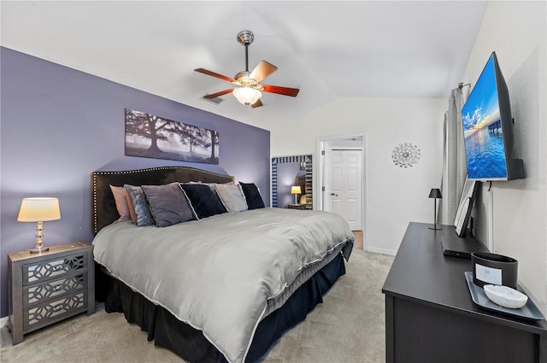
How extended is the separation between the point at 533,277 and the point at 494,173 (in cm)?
48

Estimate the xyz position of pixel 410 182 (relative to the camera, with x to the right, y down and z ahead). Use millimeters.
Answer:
(2188, 14, 3785)

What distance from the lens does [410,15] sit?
192 cm

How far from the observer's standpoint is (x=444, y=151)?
3.29 meters

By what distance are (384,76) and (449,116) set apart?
99 cm

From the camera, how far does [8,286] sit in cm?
208

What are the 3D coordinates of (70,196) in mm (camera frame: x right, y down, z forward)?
(-2097, 159, 2451)

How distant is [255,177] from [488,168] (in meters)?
4.12

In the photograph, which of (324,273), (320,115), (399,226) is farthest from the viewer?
(320,115)

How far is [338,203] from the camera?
5.64m

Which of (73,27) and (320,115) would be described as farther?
(320,115)

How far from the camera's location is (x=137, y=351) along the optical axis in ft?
5.58

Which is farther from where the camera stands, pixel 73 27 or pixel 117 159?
pixel 117 159

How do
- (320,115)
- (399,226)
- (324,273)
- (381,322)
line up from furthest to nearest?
(320,115) → (399,226) → (324,273) → (381,322)

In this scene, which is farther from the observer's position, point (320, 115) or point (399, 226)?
point (320, 115)

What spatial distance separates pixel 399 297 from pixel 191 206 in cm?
225

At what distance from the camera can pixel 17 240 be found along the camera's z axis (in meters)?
2.13

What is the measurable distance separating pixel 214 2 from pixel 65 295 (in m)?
2.88

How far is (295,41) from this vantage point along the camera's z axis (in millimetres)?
2666

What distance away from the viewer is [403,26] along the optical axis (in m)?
2.06

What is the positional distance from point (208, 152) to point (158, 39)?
1.89 metres

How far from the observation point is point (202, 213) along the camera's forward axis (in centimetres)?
276

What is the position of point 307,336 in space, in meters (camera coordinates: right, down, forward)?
(0.27, 1.22, 1.88)
